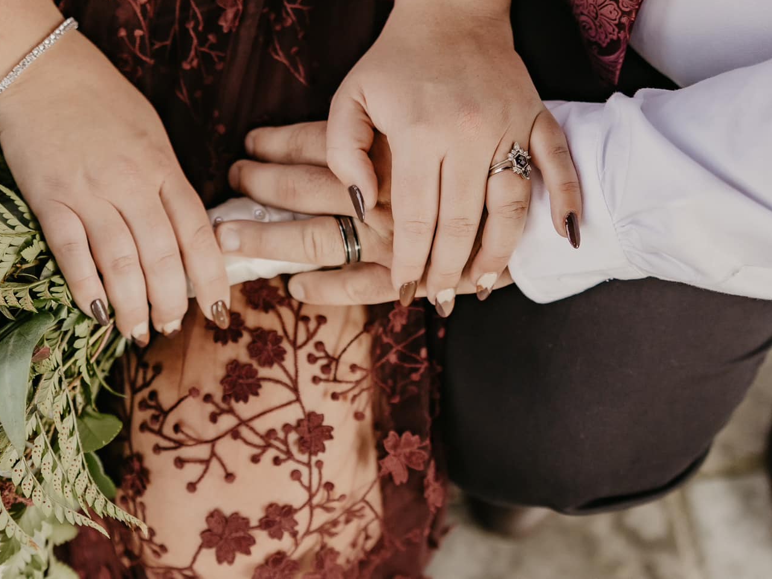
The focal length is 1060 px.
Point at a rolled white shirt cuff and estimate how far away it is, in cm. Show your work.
Position in the image: (597, 228)
Edge pixels: (557, 299), (589, 104)
Size in pixels = sqrt((589 - 557)**2 + (299 - 104)**2) = 198 px
Real size ~ 10.8 cm
Depth = focal length * real size / size in pixels = 1060 * 10.8 / 198 = 57.8 cm
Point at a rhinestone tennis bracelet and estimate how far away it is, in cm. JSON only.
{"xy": [25, 63], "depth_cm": 58.8}
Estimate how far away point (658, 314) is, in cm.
63.3
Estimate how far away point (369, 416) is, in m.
0.640
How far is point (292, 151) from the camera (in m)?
0.620
